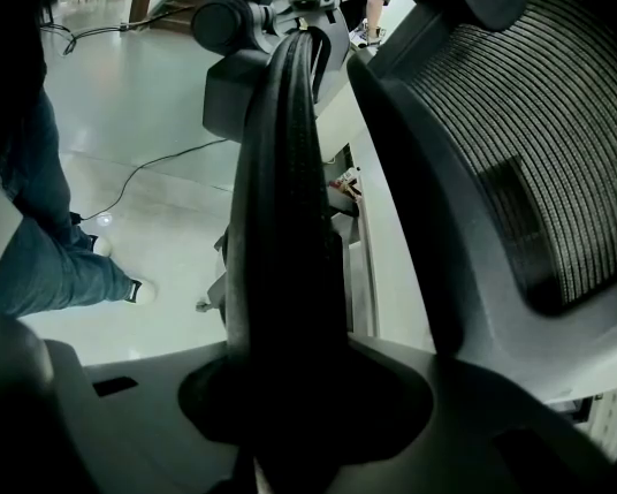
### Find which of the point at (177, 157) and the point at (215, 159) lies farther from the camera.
point at (215, 159)

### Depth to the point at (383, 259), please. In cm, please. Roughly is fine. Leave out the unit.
64

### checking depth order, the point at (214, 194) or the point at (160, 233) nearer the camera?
point at (160, 233)

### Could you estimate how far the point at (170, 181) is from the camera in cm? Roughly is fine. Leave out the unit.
79

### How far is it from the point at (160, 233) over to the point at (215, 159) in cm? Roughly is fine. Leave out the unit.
54

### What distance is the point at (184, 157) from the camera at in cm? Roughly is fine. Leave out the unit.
75

